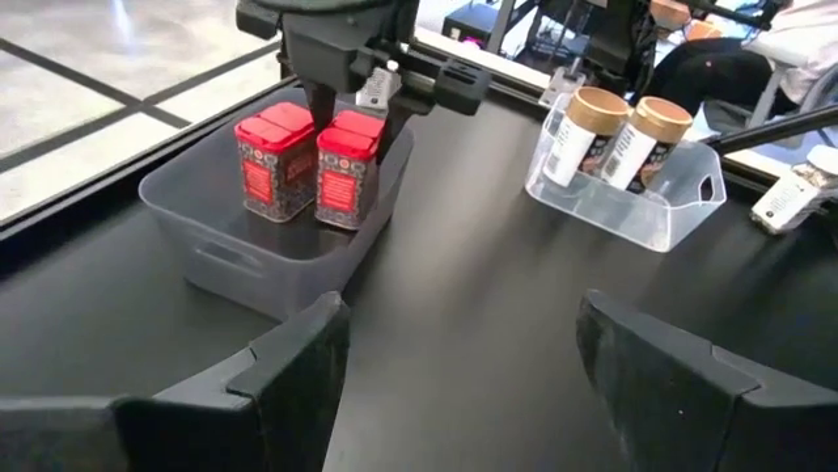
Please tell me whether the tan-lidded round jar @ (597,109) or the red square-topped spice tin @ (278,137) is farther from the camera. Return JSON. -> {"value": "tan-lidded round jar"}
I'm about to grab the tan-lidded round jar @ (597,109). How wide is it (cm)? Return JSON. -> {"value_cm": 5.3}
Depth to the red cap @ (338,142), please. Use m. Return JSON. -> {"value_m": 0.329}
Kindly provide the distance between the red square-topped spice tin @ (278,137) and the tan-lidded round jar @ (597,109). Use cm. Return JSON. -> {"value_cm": 31.0}
